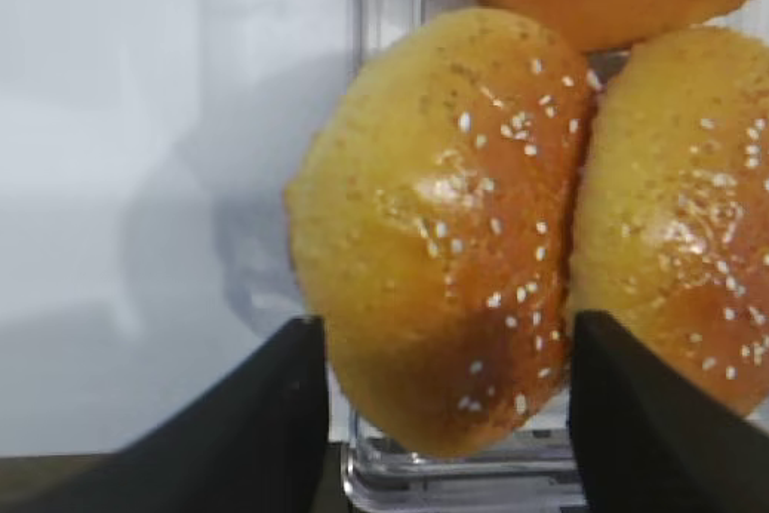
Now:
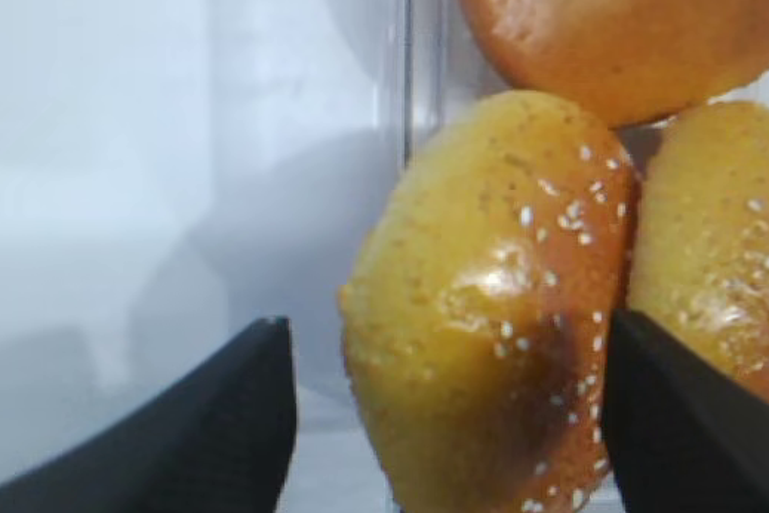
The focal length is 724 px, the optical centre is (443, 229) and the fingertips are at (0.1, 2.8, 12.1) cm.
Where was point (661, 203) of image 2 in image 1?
[613, 120]
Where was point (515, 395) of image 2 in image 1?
[450, 294]
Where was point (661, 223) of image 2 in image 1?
[611, 138]
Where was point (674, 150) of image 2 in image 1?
[635, 69]
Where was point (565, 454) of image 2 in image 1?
[504, 357]
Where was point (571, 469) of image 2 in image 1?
[511, 372]
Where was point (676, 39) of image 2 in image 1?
out of view
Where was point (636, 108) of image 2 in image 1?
[610, 32]
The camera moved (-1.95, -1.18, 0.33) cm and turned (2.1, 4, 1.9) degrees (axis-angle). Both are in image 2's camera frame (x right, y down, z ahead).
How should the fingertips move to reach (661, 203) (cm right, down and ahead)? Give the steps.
Same point in image 1: (613, 120)
Lens distortion: small
Corrected for the turn = (613, 120) rotated by (-2.1, -4, -1.9) degrees = (557, 144)
Parallax in x = 557 - 661 = -104 px
Pixels from centre = 557 - 443 = 114 px
Depth = (focal length * move right - pixels from centre * move ahead) / parallax = (724 * (-1.95) - 114 * 0.33) / (-104) = (-1411.8 - 37.62) / (-104) = -1449.42 / (-104) = 13.9 cm
Right of the camera = (x - centre x) * depth / focal length = (661 - 443) * 13.9 / 724 = 4.2 cm
Down from the camera = (y - centre y) * depth / focal length = (203 - 229) * 13.9 / 724 = -0.5 cm
From the fingertips = (right, down, depth) - fingertips = (4.2, -0.5, 13.9) - (0.1, 2.8, 12.1) = (4.1, -3.3, 1.8) cm
Between the fingers? no
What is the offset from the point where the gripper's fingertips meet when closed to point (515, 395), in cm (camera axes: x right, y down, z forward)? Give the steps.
Same point in image 1: (450, 294)
Lens distortion: small
Corrected for the turn = (450, 294) rotated by (-2.1, -4, -1.9) degrees = (402, 322)
Parallax in x = 402 - 515 = -113 px
Pixels from centre = 402 - 443 = -41 px
Depth = (focal length * move right - pixels from centre * move ahead) / parallax = (724 * (-1.95) - (-41) * 0.33) / (-113) = (-1411.8 - (-13.53)) / (-113) = -1398.27 / (-113) = 12.4 cm
Right of the camera = (x - centre x) * depth / focal length = (515 - 443) * 12.4 / 724 = 1.2 cm
Down from the camera = (y - centre y) * depth / focal length = (395 - 229) * 12.4 / 724 = 2.8 cm
From the fingertips = (right, down, depth) - fingertips = (1.2, 2.8, 12.4) - (0.1, 2.8, 12.1) = (1.1, 0.0, 0.3) cm
Between the fingers? yes
